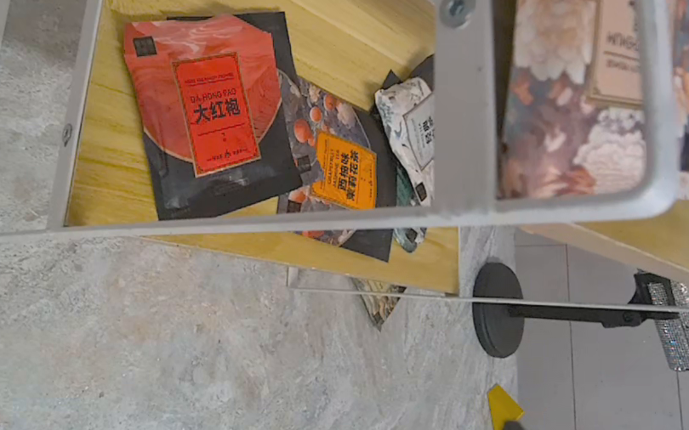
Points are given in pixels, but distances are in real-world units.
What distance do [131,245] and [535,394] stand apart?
0.655m

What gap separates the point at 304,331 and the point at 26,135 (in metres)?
0.284

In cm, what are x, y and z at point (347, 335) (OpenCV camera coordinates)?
(-0.2, 10.4, 56.8)

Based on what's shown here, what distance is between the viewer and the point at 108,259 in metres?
0.384

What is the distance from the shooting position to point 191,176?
246mm

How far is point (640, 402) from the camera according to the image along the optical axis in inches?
30.96

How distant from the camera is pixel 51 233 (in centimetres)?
20.7

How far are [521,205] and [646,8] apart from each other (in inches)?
1.39

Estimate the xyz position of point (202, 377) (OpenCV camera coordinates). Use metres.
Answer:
(-0.111, 0.113, 0.441)

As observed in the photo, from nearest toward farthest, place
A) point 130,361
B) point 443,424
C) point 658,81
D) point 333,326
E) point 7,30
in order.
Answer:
point 658,81
point 7,30
point 130,361
point 333,326
point 443,424

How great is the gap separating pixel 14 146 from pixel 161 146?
16.4 centimetres

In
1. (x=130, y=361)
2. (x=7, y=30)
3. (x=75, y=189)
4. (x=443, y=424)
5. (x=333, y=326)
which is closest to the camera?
(x=75, y=189)

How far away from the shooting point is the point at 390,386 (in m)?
0.615

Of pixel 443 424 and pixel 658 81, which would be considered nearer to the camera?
pixel 658 81

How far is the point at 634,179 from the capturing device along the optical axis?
9.9 centimetres

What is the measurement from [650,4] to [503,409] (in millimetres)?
719

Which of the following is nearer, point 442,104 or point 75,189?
point 442,104

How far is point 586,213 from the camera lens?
0.093 metres

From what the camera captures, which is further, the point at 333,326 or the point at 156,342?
the point at 333,326

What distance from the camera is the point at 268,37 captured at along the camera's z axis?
269 mm

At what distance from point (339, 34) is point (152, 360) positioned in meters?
0.250

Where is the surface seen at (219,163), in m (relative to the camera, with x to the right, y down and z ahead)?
(-0.059, -0.022, 0.254)

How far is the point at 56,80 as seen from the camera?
1.166 feet
